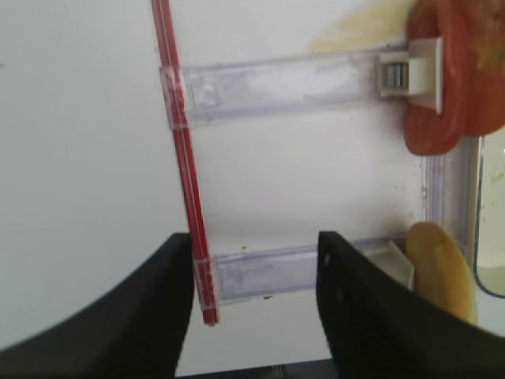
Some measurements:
[request] aim check on the red strip, tolerance 2cm
Format: JSON
[reply] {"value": false}
[request] What's the camera depth reading for the red strip (centimetres)? No need to be exact. Format: JSON
[reply] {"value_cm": 24}
